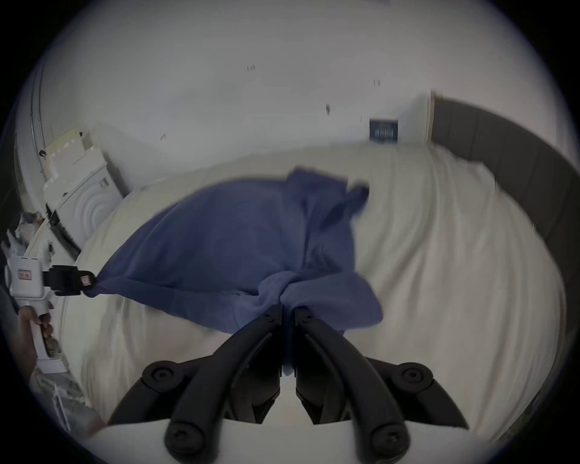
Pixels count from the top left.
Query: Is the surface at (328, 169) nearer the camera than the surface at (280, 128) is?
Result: Yes.
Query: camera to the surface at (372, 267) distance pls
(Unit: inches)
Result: 8.4
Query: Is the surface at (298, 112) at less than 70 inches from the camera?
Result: Yes.
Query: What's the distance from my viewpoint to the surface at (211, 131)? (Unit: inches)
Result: 30.6
